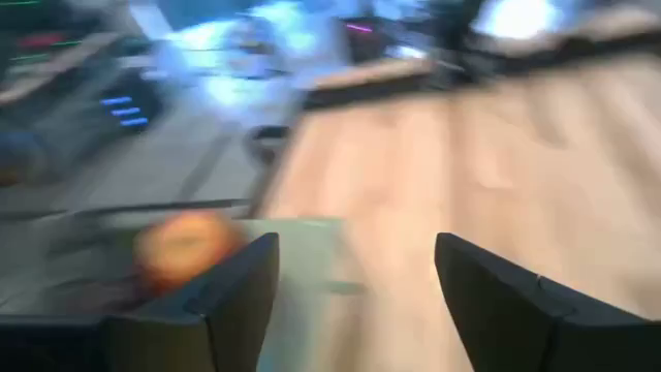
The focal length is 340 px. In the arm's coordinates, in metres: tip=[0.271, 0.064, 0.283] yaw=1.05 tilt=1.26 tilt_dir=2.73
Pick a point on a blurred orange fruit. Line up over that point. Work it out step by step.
Blurred orange fruit: pixel (182, 248)
Where the gripper would land: below the image
Gap right in the image ≈ -0.129 m
Gap up in the image ≈ 0.071 m
Image right, in the arm's axes = (cos(yaw), sin(yaw)) = (cos(1.05), sin(1.05)) = (0.498, 0.867)
Image up, in the arm's axes = (-sin(yaw), cos(yaw)) = (-0.867, 0.498)
Move = gap right × image right + gap up × image up = -0.129 × (0.498, 0.867) + 0.071 × (-0.867, 0.498) = (-0.126, -0.076) m
New position = tip + move = (0.271, 0.064) + (-0.126, -0.076) = (0.145, -0.012) m
Distance to move = √((-0.126)² + (-0.076)²) = 0.147 m
Lined up before moving (within 0.02 m)? 0.147 ≥ 0.02, so no
